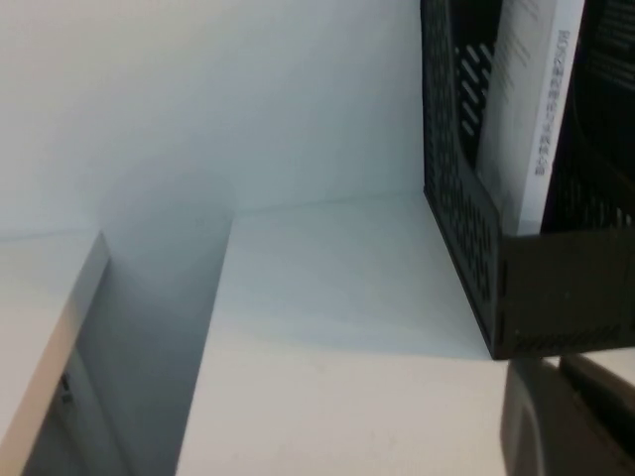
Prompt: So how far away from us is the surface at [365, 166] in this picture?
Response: Approximately 60.8cm.

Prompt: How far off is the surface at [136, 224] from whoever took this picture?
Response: Approximately 62.5cm.

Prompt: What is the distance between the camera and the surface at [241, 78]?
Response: Approximately 55.9cm.

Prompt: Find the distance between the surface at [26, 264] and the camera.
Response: Approximately 58.7cm.

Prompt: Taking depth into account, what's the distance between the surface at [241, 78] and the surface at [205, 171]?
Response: Approximately 10.1cm.

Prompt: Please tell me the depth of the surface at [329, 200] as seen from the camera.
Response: Approximately 62.4cm.

